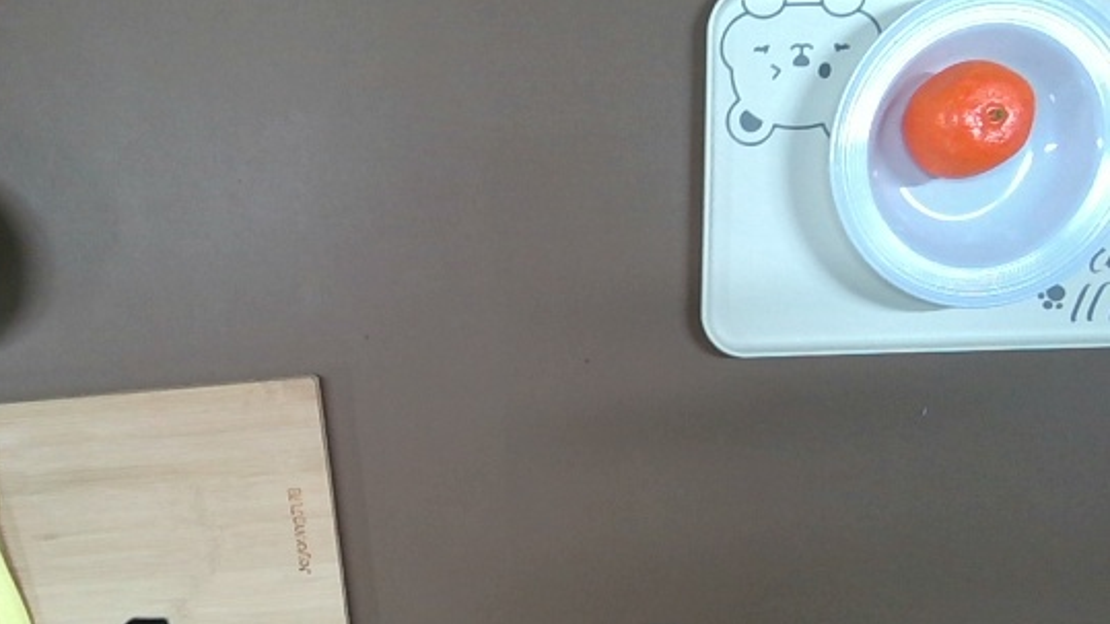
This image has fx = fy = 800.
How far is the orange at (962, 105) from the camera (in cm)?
54.6
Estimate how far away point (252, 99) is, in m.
0.575
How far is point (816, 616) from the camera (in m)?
0.638
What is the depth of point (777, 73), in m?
0.568
